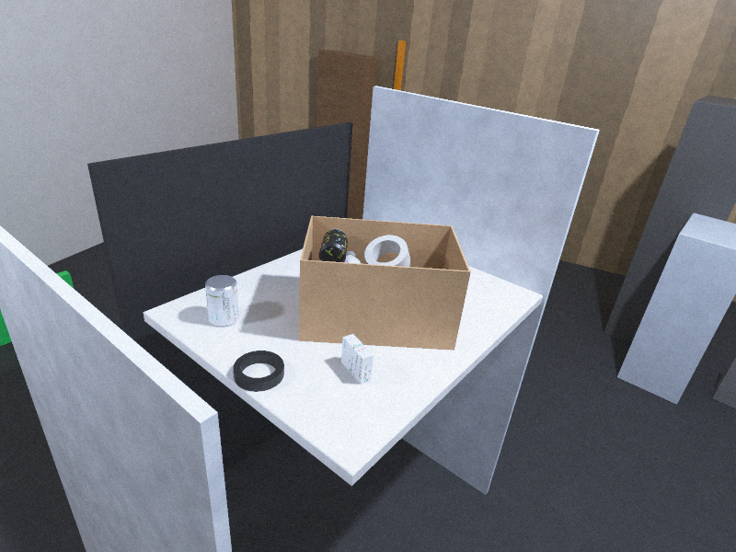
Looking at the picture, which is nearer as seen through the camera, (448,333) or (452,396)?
(448,333)

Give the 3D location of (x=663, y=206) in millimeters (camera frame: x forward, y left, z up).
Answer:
(2516, -1565, 368)

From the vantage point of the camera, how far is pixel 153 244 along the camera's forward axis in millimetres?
1275

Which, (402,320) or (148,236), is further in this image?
(148,236)

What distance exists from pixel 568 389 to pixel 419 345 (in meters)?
1.651

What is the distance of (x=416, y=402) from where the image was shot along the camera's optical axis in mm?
999

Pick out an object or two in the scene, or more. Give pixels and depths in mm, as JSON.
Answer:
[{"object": "jar", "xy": [334, 247], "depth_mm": 1115}, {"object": "box", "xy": [357, 359], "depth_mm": 1020}]

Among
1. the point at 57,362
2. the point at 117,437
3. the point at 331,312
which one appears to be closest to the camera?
the point at 117,437

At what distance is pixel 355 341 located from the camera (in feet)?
3.435

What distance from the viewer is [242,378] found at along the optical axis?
3.235 ft

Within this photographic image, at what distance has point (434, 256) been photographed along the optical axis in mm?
1326

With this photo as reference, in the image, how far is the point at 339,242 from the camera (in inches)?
44.81

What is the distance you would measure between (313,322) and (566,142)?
2.651 feet

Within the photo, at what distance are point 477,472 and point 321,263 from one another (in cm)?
126.2

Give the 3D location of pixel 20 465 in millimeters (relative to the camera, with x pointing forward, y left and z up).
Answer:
(1831, 1337, -731)

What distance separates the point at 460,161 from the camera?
146.6cm

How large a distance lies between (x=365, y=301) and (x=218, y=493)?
61.3cm

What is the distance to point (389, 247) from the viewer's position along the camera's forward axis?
1.257 metres
